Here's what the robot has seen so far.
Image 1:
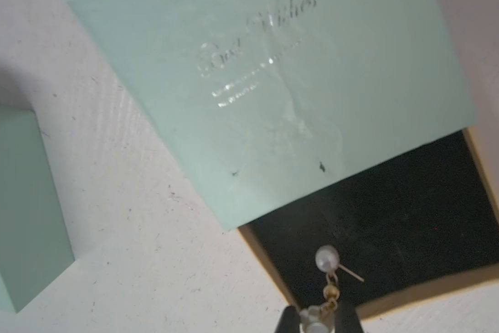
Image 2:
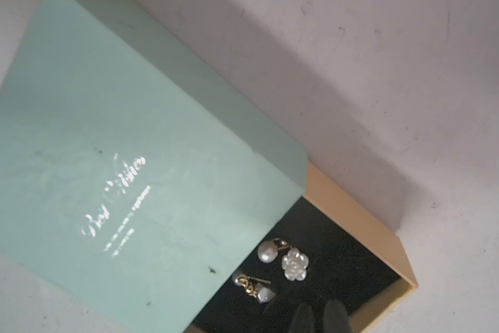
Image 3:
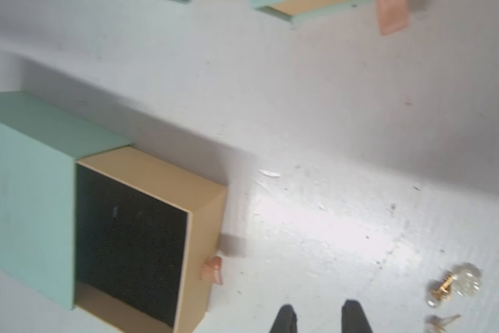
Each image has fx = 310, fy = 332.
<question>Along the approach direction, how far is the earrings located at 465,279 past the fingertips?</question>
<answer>3.6 centimeters in the pointing direction.</answer>
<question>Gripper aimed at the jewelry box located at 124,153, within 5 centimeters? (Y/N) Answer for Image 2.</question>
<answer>N</answer>
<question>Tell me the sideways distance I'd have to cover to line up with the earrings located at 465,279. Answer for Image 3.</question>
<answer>About 7.4 centimeters to the right, I think.</answer>
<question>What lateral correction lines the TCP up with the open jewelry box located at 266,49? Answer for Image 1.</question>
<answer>Around 1.1 centimeters to the left.</answer>
